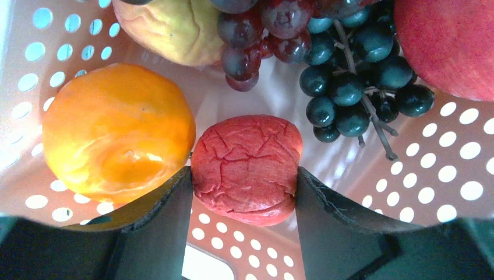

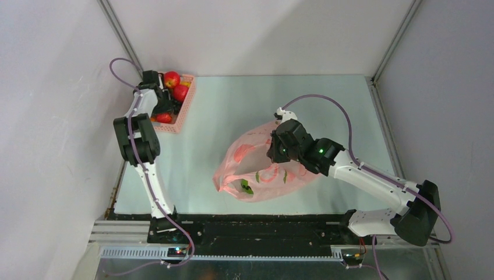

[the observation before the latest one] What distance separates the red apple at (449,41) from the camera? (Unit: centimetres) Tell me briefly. 9.1 cm.
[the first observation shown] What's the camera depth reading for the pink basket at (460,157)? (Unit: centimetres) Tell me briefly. That's 12.4 cm.
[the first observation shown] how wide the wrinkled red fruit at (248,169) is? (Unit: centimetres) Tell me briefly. It measures about 5.6 cm.
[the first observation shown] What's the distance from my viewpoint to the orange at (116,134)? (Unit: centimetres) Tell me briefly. The orange at (116,134) sits about 11.5 cm away.
